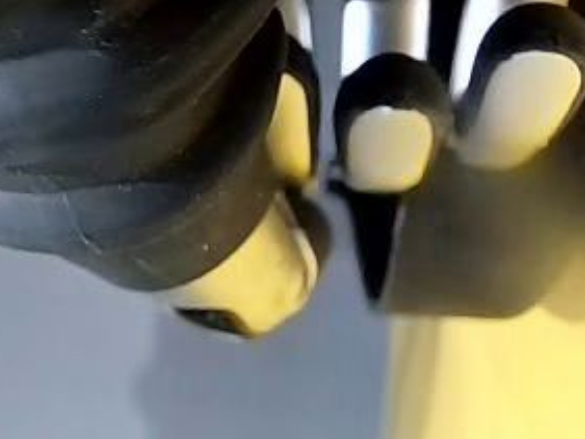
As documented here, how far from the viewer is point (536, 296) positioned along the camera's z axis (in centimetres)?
22.7

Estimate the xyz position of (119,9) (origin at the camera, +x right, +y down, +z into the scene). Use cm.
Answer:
(-1.6, -2.0, 5.9)

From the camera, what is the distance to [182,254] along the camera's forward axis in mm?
86

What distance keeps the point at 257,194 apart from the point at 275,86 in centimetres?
1.7

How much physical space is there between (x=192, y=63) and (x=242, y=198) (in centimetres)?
2.8

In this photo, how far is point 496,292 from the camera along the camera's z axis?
222 millimetres

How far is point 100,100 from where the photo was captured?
0.063 metres

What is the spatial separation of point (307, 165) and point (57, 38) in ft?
0.195

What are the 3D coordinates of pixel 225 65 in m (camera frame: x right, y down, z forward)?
(-0.007, -0.017, 0.070)

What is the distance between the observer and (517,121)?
0.113m

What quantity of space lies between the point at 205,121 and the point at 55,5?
2.4 cm

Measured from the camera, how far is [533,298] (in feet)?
0.746

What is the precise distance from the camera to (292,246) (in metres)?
0.107

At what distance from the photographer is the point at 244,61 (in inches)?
3.13

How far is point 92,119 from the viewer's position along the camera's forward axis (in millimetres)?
64

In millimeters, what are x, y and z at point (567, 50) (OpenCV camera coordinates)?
(44, -27, 100)
